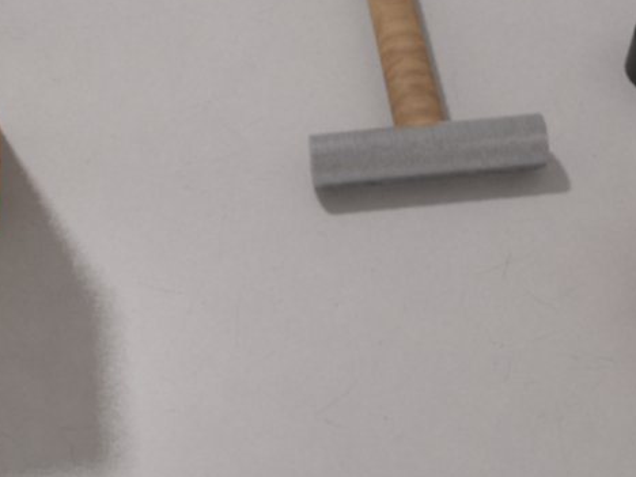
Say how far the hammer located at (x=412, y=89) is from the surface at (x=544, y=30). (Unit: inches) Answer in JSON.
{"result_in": 4.2}
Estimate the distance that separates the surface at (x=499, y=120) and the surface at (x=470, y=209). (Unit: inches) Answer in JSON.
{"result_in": 1.7}
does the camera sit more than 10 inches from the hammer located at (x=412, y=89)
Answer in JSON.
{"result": true}
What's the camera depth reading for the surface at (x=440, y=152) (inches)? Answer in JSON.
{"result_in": 19.2}
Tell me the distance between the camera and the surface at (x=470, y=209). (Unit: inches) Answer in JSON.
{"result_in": 19.5}
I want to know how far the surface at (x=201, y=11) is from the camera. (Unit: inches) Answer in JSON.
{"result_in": 23.1}
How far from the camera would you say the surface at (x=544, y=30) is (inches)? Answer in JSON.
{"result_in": 22.5}
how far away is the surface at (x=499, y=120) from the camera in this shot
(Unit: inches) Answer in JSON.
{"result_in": 19.5}
